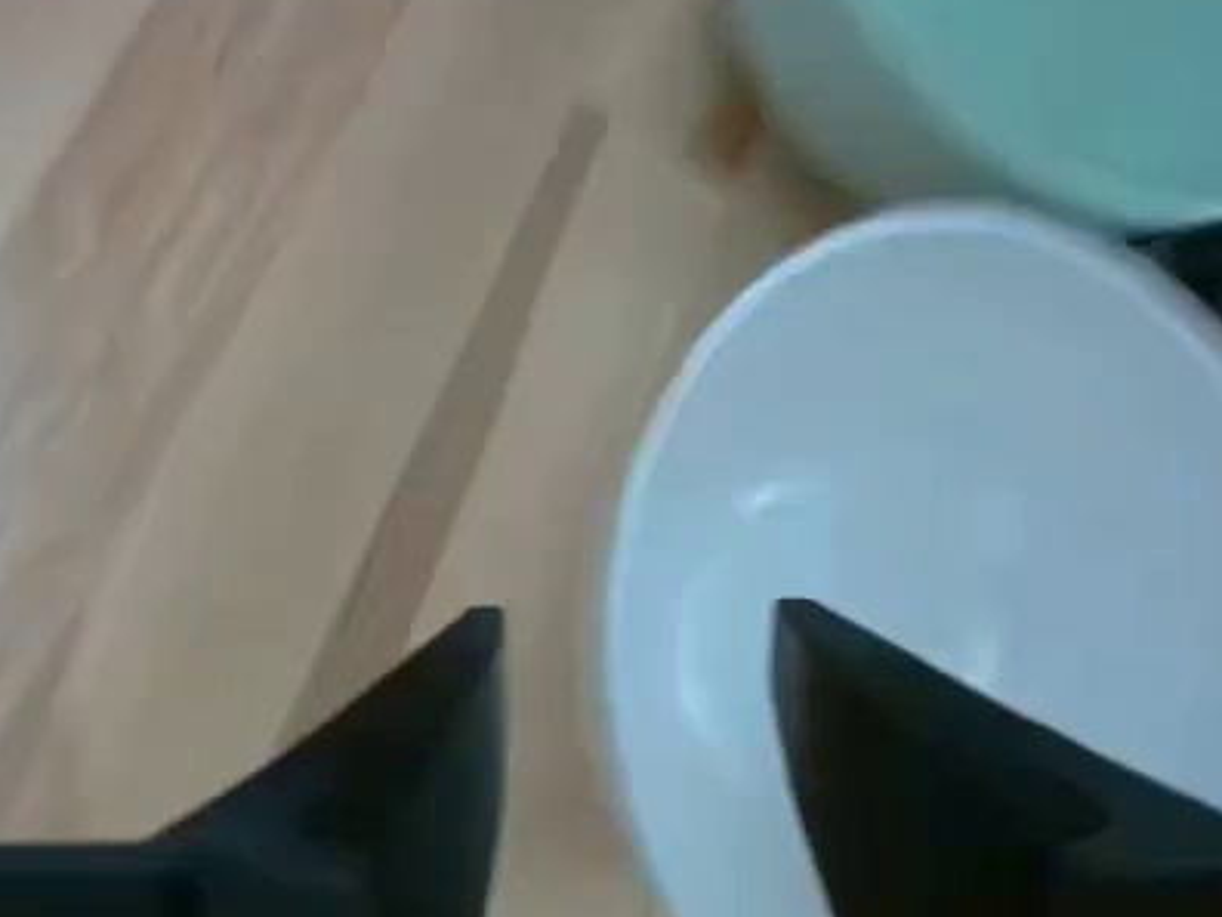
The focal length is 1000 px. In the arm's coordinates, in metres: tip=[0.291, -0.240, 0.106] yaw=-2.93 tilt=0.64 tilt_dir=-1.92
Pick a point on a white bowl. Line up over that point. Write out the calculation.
White bowl: at (970, 449)
Going straight down, the gripper lands at: (408, 651)
Error right in the image ≈ 0.112 m
Error up in the image ≈ 0.042 m
Image right, in the arm's axes = (cos(yaw), sin(yaw)) = (cos(-2.93), sin(-2.93)) = (-0.978, -0.210)
Image up, in the arm's axes = (-sin(yaw), cos(yaw)) = (0.210, -0.978)
Move = error right × image right + error up × image up = 0.112 × (-0.978, -0.210) + 0.042 × (0.210, -0.978) = (-0.101, -0.065) m
Goal = tip + move = (0.291, -0.240) + (-0.101, -0.065) = (0.190, -0.305) m
Distance to move = √((-0.101)² + (-0.065)²) = 0.120 m
Already lined up (within 0.02 m)? 0.120 ≥ 0.02, so no
